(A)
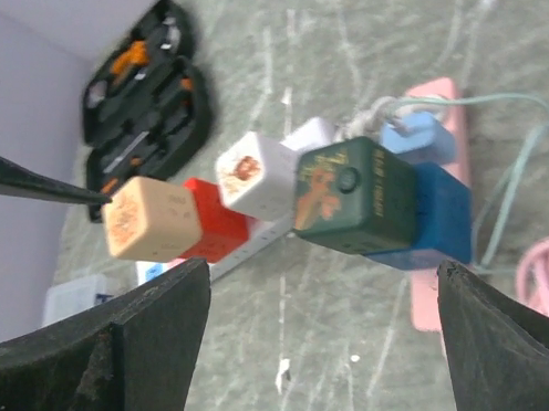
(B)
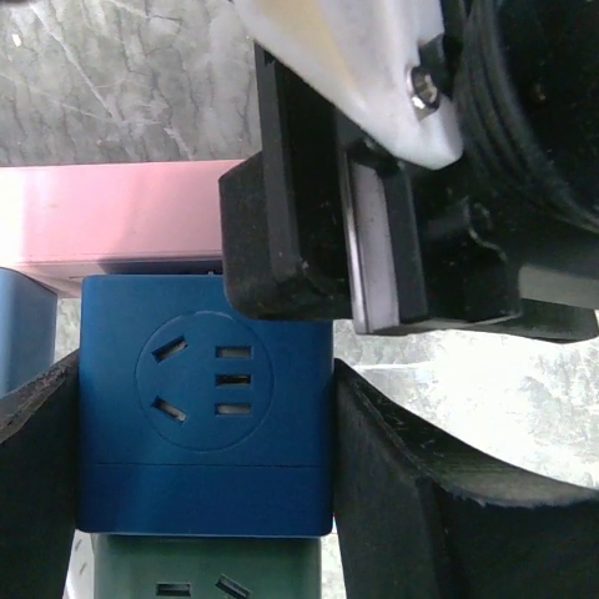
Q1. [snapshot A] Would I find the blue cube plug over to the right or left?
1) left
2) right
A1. 2) right

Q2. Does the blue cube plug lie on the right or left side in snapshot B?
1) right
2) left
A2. 2) left

